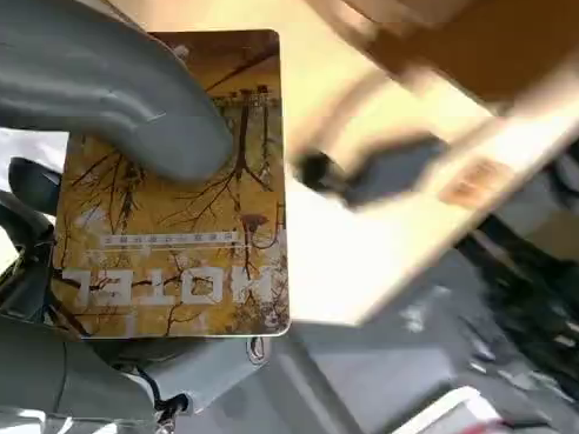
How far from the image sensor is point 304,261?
0.441 m

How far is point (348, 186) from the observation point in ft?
1.237

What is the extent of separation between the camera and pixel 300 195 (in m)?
0.373

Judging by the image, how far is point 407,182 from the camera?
0.404 metres
